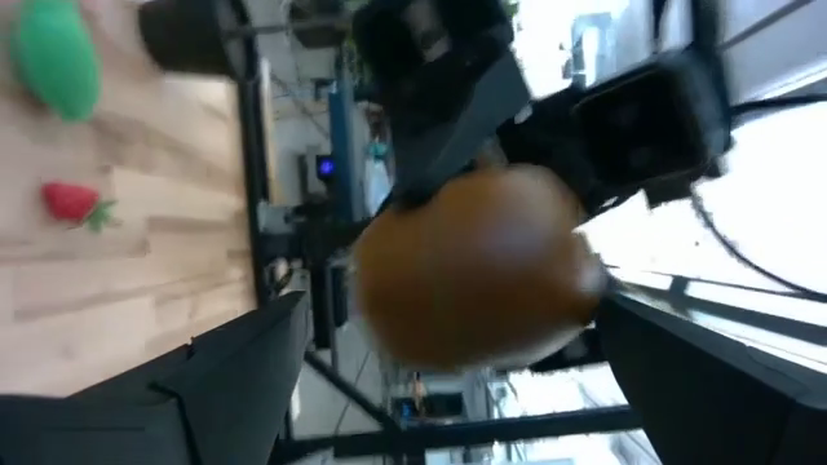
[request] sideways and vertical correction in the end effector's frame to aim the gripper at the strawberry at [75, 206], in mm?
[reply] Aligning the claw with the strawberry at [75, 206] in the gripper's own frame takes 283 millimetres left and 34 millimetres down.
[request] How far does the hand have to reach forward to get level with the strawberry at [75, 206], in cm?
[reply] Along the tool axis, the strawberry at [75, 206] sits beyond the tool tip by 22.1 centimetres.
